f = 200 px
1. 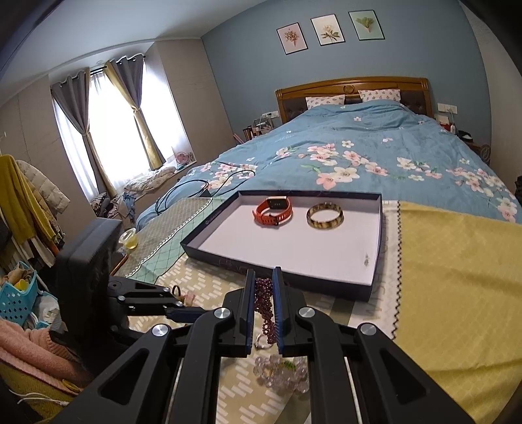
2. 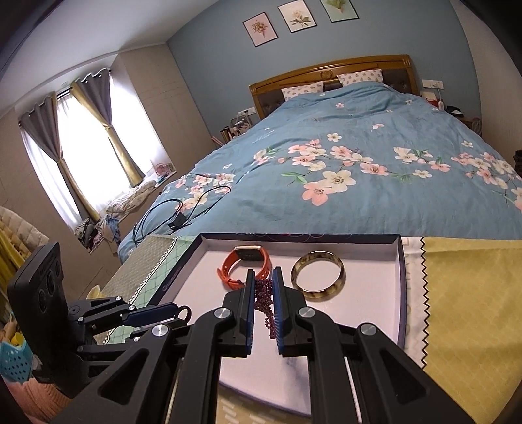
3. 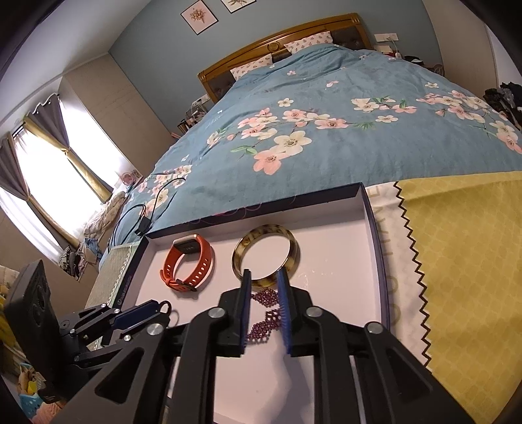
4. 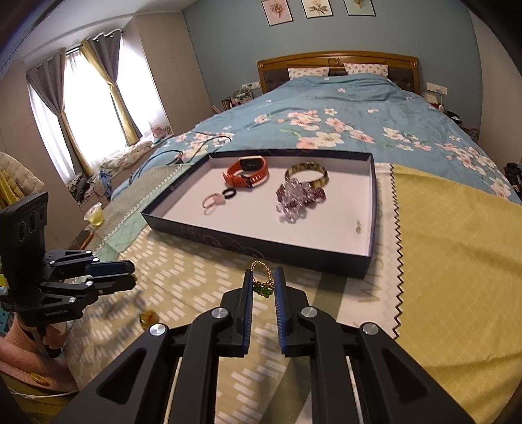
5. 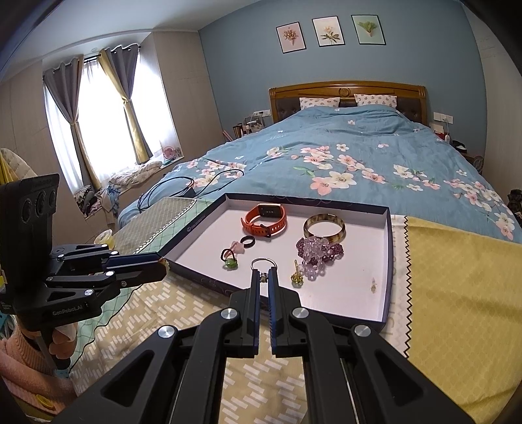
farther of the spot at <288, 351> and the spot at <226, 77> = The spot at <226, 77>.
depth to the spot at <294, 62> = 1.72 meters.
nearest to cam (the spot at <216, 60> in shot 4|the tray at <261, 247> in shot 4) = The tray at <261, 247> in shot 4.
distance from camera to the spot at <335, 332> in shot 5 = 0.07 meters.
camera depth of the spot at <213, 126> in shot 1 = 2.57 meters.
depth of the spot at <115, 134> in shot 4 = 1.83 meters.
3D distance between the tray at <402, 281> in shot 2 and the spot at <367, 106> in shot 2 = 1.45 meters.
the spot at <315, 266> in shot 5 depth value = 0.23 meters.
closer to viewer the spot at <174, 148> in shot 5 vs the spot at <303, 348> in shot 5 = The spot at <303, 348> in shot 5.
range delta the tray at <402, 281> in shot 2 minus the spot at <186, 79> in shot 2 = -2.02 meters.
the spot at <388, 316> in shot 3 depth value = 0.08 meters.
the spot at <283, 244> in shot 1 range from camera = 0.30 meters.
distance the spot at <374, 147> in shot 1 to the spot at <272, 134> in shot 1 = 0.94 meters.
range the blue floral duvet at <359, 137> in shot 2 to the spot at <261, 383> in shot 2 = 0.86 meters.
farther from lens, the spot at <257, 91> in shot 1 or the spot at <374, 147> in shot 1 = The spot at <257, 91> in shot 1.
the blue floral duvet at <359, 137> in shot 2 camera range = 0.70 meters.
